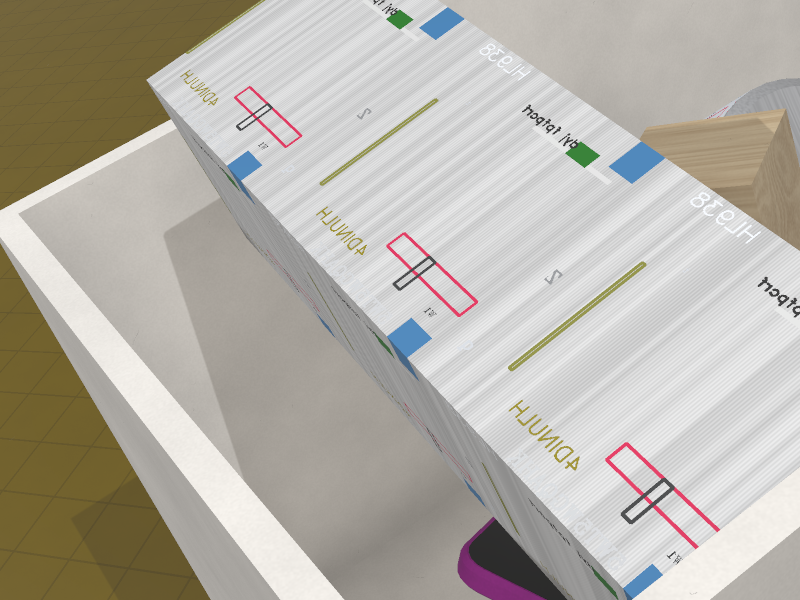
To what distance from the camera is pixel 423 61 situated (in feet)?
0.961

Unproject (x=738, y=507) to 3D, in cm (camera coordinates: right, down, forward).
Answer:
(5.9, 3.6, 20.0)

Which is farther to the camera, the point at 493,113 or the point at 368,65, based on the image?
the point at 368,65

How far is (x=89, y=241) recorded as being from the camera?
375 millimetres

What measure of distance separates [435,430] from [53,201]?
15.7 cm

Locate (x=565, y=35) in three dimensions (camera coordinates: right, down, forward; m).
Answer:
(0.064, -0.103, 0.447)

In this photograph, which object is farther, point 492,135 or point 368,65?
point 368,65

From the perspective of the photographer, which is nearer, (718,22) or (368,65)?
(368,65)

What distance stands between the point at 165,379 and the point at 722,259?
23.5cm

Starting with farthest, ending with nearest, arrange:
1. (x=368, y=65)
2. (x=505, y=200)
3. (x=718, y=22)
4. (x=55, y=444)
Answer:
(x=55, y=444) → (x=718, y=22) → (x=368, y=65) → (x=505, y=200)

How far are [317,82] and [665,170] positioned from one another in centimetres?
9.8

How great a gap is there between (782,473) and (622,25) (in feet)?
0.969

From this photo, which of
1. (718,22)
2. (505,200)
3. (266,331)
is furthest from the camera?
(718,22)

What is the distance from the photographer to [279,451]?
0.451 m

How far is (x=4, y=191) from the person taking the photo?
2.989ft

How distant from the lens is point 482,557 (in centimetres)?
31.9

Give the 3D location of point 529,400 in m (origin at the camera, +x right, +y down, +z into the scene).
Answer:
(0.025, 0.020, 0.225)

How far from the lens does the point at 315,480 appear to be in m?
0.467

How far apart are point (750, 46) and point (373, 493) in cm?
25.4

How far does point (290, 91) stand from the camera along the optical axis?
11.87 inches

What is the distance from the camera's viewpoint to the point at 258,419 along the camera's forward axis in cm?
44.0

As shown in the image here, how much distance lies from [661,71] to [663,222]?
25.9 cm

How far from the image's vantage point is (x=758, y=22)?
502 mm
